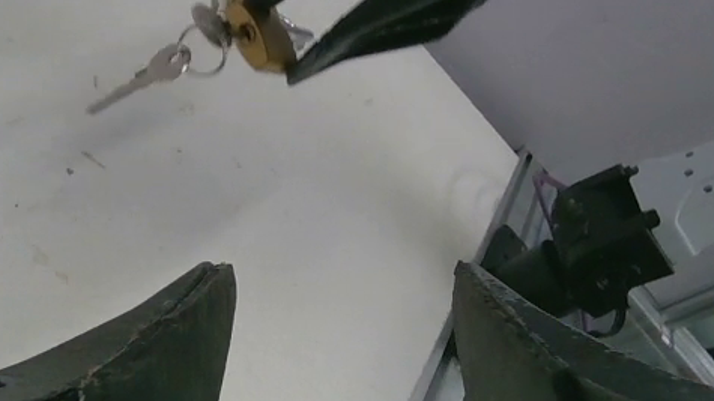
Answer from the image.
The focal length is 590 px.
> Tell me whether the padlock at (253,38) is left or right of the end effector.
Left!
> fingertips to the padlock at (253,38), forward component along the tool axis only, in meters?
0.123 m more.
